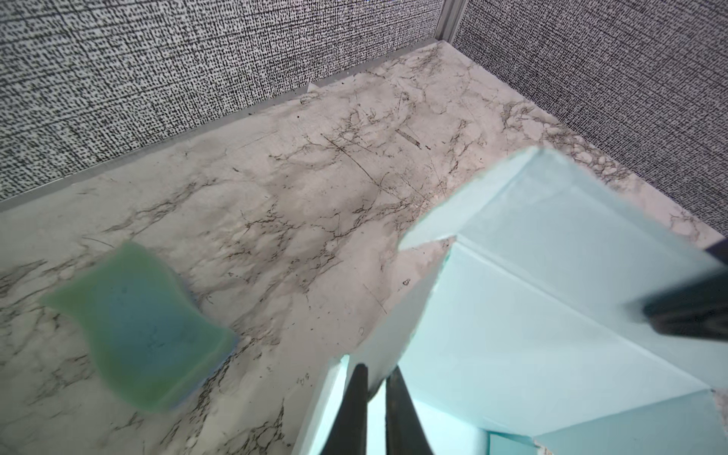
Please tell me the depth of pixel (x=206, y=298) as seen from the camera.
21.6 centimetres.

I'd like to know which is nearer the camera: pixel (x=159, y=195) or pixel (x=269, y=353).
Pixel (x=269, y=353).

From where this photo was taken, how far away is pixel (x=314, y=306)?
23.1 centimetres.

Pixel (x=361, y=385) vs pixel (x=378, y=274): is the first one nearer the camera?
Yes.

